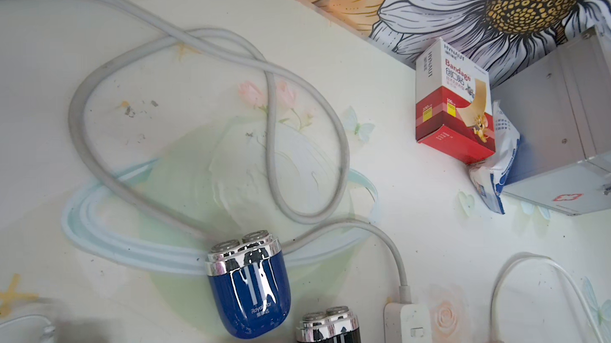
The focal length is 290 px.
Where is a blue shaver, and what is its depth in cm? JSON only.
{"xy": [251, 298], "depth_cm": 20.5}
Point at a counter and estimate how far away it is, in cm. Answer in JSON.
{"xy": [38, 115], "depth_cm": 20.1}
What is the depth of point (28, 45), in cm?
20.8
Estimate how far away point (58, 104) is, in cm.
20.8
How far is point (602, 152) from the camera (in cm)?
32.7
